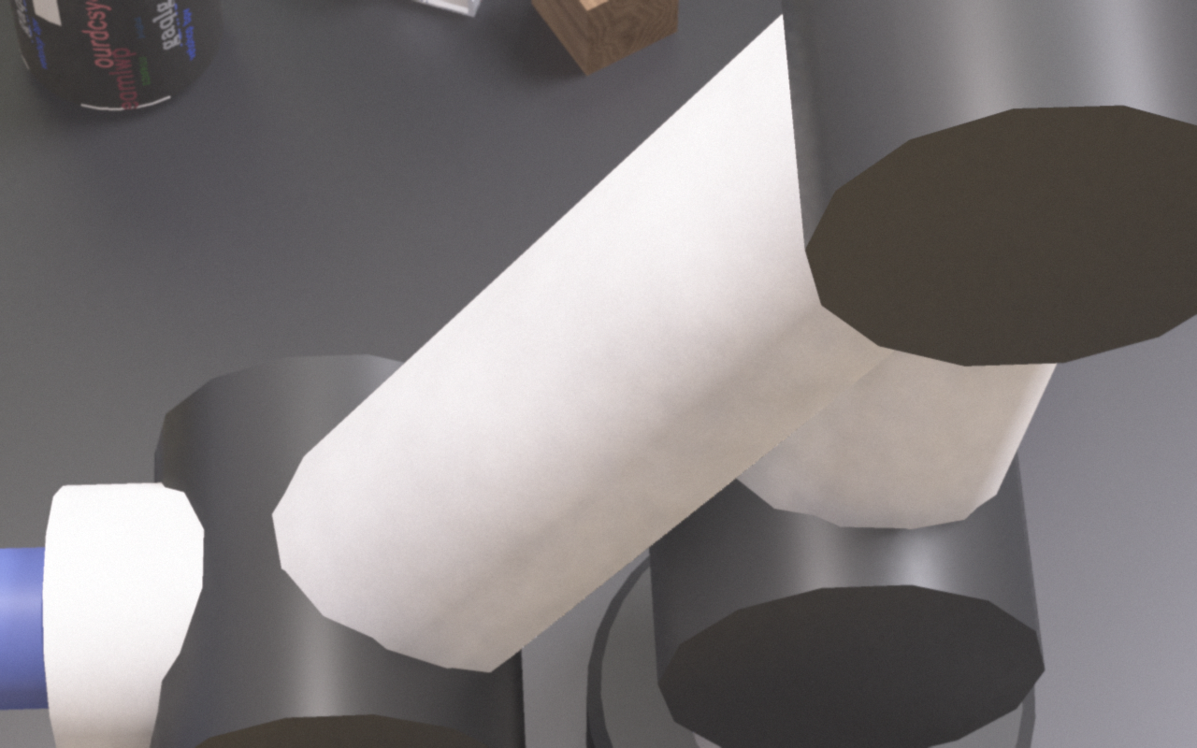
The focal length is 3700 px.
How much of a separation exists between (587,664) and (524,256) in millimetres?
233

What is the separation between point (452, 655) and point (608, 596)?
176mm

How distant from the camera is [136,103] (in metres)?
1.156

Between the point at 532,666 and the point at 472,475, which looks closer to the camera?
the point at 472,475

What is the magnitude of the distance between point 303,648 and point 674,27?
1.134 feet

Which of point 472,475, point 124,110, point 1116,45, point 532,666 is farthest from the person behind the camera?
point 124,110

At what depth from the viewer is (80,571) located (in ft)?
3.034

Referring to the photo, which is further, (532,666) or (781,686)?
(532,666)

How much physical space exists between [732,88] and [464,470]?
123mm

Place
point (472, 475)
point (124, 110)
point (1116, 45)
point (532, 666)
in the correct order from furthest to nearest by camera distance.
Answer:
point (124, 110), point (532, 666), point (472, 475), point (1116, 45)

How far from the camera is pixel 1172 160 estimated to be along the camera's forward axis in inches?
28.47

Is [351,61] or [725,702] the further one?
[351,61]

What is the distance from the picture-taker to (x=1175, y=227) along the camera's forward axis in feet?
2.439

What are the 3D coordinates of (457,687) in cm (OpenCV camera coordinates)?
(-3.4, 7.7, 90.7)

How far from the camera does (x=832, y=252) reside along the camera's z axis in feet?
2.444

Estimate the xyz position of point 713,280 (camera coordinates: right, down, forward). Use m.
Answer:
(0.025, -0.020, 0.795)

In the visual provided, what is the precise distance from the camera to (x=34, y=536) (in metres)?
1.084

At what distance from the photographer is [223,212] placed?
1145mm

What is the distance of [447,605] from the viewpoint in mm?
885

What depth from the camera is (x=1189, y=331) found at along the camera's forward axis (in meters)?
1.124

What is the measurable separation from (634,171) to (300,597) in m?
0.155

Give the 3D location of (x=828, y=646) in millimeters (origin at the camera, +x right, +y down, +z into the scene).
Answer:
(55, 66, 890)

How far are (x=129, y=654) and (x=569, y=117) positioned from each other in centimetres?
30.7
